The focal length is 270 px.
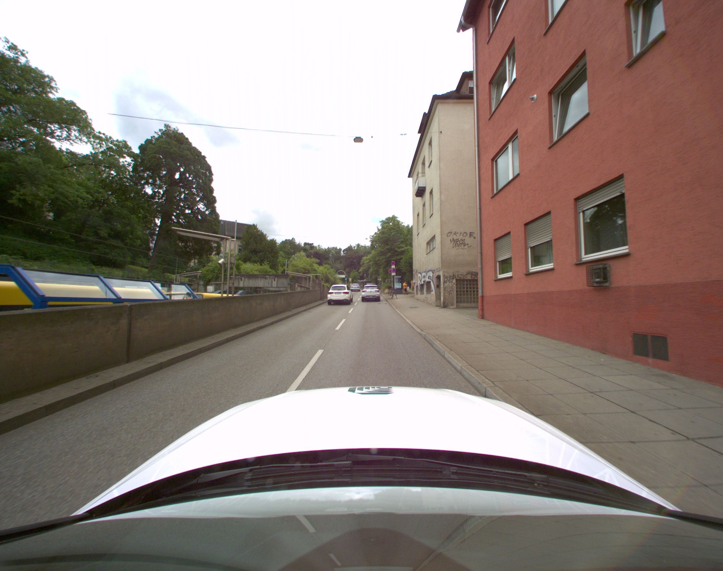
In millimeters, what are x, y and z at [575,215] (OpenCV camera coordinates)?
(4475, -1456, 5809)

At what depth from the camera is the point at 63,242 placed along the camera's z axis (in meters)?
29.6

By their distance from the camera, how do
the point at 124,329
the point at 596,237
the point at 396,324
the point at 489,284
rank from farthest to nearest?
1. the point at 396,324
2. the point at 489,284
3. the point at 596,237
4. the point at 124,329

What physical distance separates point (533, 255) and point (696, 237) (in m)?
4.06

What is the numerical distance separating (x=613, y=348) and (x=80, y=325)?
28.9ft

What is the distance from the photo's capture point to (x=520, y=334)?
688cm

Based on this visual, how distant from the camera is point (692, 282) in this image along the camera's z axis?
365cm

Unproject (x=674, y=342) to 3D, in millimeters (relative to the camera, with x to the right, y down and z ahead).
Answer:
(4375, 822, 3848)

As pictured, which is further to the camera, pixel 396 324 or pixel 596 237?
pixel 396 324

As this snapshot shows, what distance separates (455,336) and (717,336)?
4279 millimetres

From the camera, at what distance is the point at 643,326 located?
4.30 meters

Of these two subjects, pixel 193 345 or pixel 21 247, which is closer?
pixel 193 345

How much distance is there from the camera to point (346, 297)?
20.9m

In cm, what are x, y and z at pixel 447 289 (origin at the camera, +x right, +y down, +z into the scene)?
(468, 33, 1571)

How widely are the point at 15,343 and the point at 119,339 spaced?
1.45 m

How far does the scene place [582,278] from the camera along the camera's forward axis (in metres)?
5.54

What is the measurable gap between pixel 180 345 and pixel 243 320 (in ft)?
10.4

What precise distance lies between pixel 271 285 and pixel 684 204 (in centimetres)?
2543

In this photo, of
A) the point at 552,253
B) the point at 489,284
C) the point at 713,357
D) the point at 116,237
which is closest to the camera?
the point at 713,357

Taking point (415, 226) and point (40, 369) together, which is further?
point (415, 226)

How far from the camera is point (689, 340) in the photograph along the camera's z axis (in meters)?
3.68

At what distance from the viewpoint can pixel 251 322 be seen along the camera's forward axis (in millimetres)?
10151

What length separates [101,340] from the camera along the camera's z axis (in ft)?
14.6
